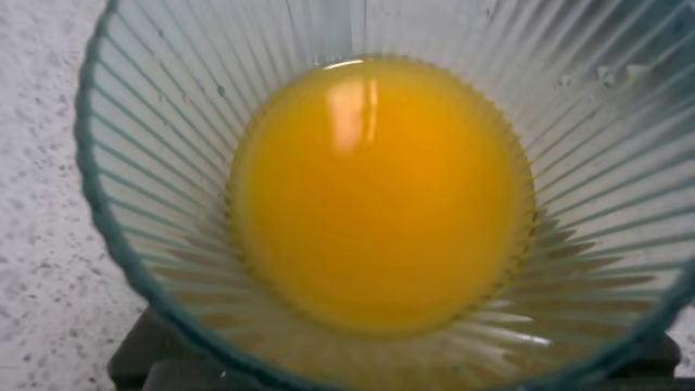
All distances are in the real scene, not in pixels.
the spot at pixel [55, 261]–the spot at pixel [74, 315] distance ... 3 centimetres
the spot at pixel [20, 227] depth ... 17 centimetres
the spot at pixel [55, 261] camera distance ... 16 centimetres
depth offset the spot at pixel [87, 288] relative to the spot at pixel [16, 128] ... -3 centimetres
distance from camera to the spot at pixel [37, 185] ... 17 centimetres
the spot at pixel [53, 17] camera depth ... 21 centimetres
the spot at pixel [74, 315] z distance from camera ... 15 centimetres
